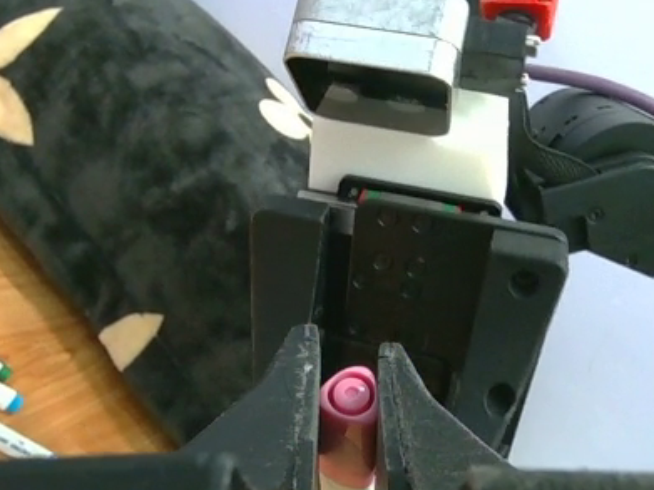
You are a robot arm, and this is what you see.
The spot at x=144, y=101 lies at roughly 19 inches from the camera.
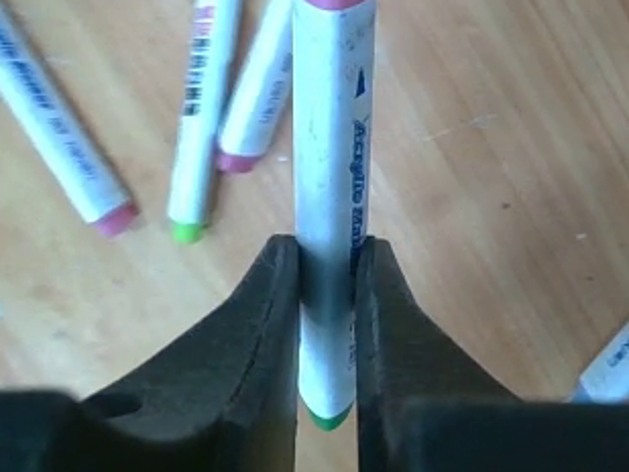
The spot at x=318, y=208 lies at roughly 5 inches from the camera.
